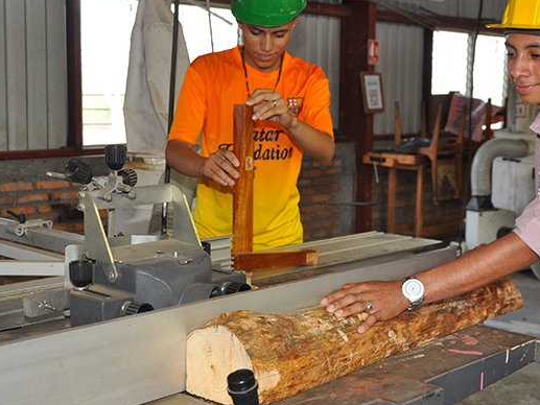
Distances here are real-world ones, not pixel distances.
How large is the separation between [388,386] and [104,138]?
4328 millimetres

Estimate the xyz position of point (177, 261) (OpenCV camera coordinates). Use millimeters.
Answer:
(-174, 111, 1602)

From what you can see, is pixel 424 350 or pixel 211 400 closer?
pixel 211 400

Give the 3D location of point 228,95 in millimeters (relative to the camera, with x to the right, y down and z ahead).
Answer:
(-120, -310, 2461)

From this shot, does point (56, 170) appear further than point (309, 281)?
Yes

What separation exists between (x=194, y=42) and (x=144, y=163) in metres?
2.27

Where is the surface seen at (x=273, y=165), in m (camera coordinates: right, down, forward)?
(0.01, -0.11, 2.48)

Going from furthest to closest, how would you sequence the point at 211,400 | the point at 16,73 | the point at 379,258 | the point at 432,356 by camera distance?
the point at 16,73
the point at 379,258
the point at 432,356
the point at 211,400

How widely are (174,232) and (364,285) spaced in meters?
0.42

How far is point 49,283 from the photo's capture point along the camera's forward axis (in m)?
1.98

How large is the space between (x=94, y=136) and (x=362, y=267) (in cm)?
387

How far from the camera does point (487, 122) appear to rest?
7.09m

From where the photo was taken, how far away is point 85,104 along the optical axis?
550 cm

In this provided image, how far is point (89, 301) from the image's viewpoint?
151 cm

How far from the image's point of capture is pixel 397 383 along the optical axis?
1571 mm

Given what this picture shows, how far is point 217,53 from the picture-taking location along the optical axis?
2.52 m

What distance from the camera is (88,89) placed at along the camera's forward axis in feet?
18.1

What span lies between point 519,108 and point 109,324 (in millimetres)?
4325

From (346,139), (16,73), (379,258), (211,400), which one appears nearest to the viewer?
(211,400)

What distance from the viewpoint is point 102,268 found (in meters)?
1.58

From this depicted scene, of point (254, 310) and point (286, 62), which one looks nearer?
point (254, 310)

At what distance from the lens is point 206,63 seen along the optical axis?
98.1 inches

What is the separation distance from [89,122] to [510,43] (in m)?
4.08
